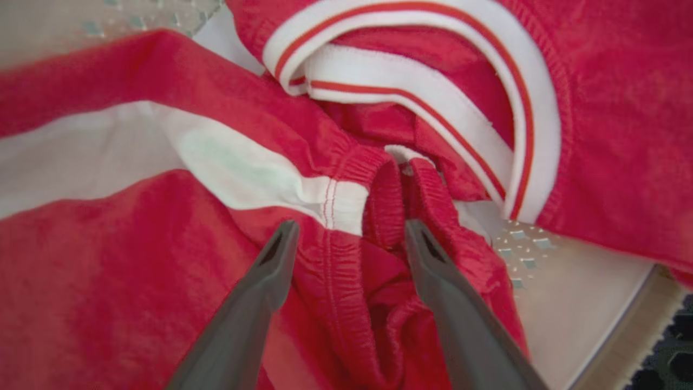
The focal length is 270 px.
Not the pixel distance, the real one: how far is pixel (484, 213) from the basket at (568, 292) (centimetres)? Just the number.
5.2
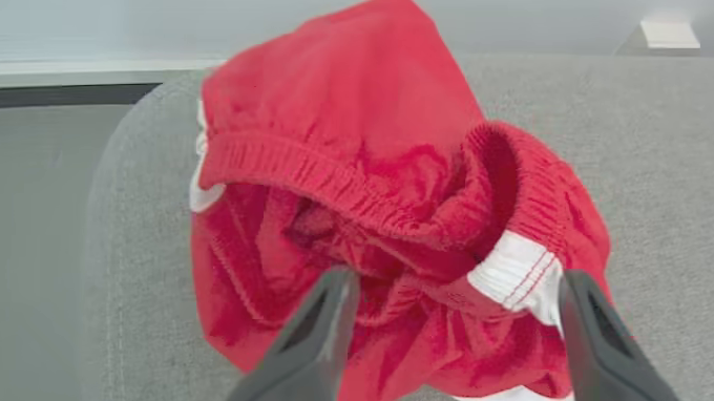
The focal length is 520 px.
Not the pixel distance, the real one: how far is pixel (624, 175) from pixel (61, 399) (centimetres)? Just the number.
55.2
